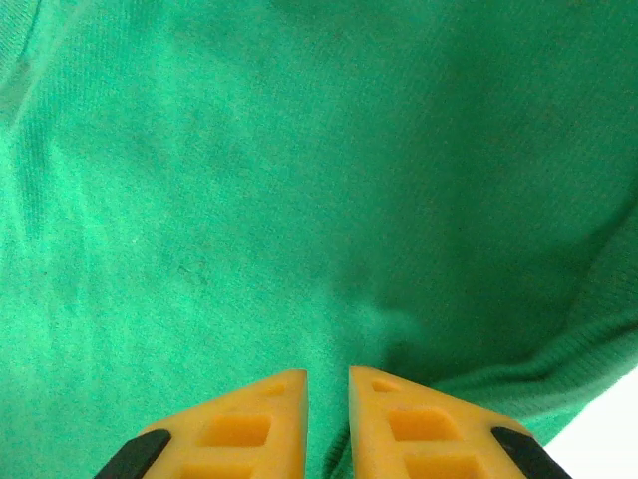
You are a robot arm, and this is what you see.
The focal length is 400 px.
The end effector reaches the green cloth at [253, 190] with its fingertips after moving 2.3 centimetres left, 3.2 centimetres up and 5.0 centimetres forward.
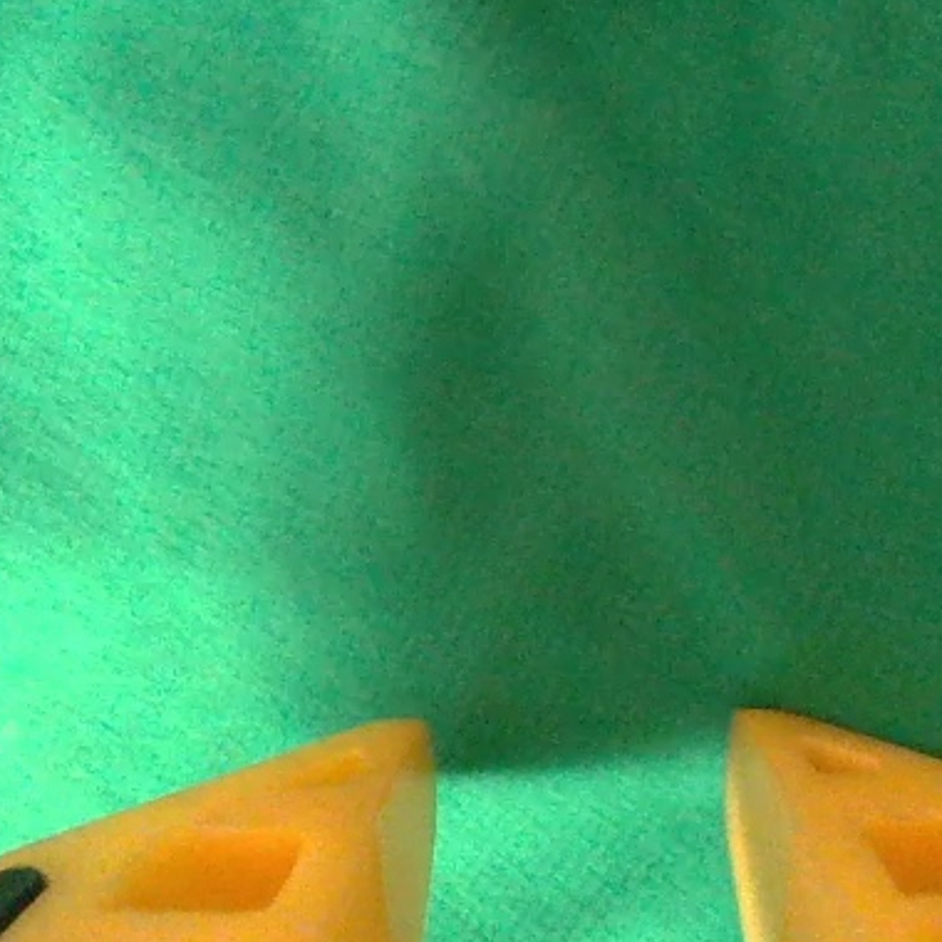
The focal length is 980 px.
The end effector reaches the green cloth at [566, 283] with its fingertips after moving 0.1 centimetres left, 4.3 centimetres up and 1.5 centimetres forward.
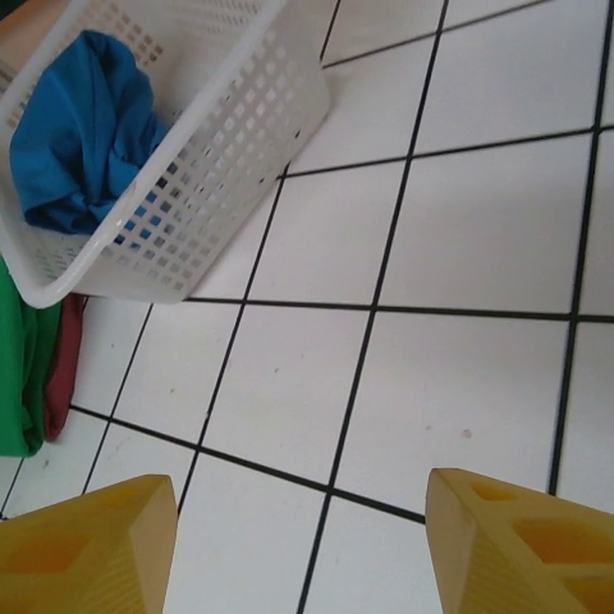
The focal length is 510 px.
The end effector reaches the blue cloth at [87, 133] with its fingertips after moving 16.2 centimetres left, 2.1 centimetres up and 35.2 centimetres forward.
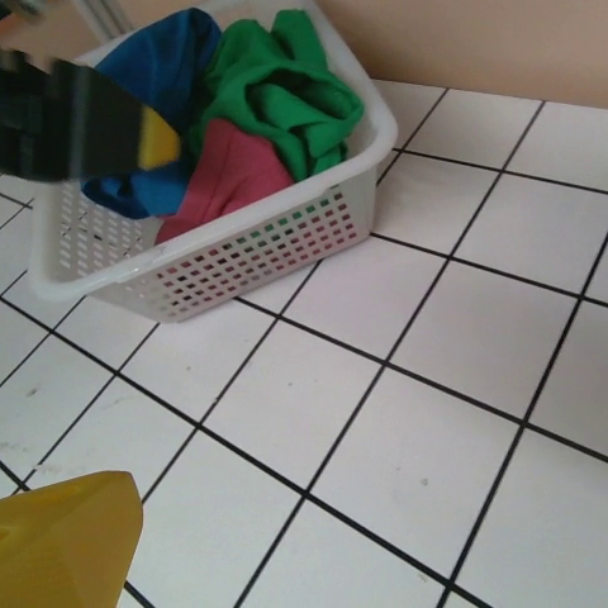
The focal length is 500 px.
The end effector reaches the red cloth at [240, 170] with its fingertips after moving 9.5 centimetres left, 0.3 centimetres up and 28.9 centimetres forward.
